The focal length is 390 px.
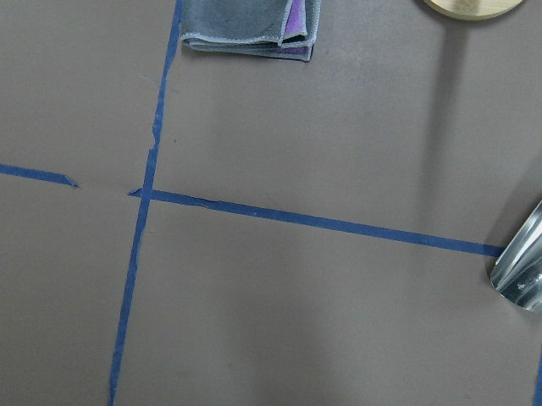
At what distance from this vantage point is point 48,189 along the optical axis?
0.41 m

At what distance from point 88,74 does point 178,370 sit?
317 millimetres

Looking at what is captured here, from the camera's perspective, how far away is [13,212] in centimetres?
41.2

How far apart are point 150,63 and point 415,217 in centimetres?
30.6

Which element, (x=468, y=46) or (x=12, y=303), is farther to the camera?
(x=12, y=303)

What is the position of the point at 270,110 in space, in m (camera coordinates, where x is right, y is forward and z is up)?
(-0.001, 0.388, 0.091)

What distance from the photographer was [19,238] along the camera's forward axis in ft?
1.35

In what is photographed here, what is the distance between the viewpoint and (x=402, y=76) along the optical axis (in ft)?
1.24

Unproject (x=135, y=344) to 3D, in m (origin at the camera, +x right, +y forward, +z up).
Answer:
(-0.139, 0.396, -0.145)

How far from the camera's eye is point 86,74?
0.41 metres

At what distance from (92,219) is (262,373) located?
23.2cm

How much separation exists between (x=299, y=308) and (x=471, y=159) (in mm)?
216

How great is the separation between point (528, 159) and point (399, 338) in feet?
0.68

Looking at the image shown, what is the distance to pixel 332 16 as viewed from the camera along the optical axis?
38.5 cm

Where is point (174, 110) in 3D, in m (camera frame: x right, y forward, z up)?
(-0.099, 0.397, 0.093)

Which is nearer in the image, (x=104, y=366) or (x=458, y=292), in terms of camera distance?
(x=458, y=292)

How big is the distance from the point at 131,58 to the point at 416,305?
0.38 meters

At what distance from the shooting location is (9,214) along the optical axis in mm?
412

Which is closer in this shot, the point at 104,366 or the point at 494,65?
the point at 494,65

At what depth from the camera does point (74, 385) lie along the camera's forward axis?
0.40 m

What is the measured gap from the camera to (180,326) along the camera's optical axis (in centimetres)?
39.2
